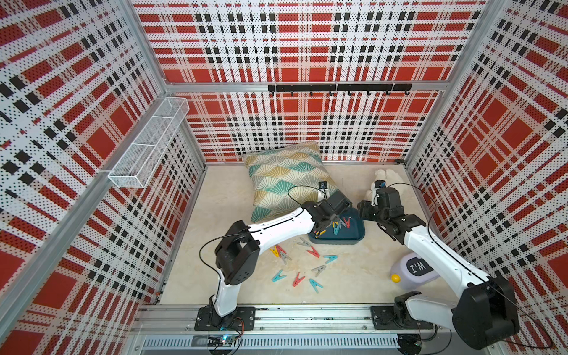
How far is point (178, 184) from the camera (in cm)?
105.2
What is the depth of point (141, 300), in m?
0.790
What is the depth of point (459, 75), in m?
0.865
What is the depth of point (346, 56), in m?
0.845
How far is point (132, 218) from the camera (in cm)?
75.2
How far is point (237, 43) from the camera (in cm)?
80.6
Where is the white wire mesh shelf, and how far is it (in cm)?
(137, 166), 70.6 cm
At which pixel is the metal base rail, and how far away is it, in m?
(281, 330), 0.728 m
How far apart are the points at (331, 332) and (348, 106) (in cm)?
92.4
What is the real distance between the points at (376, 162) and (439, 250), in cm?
84.1
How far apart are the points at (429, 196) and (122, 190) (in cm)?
128.6
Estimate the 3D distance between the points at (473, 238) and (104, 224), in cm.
126.0
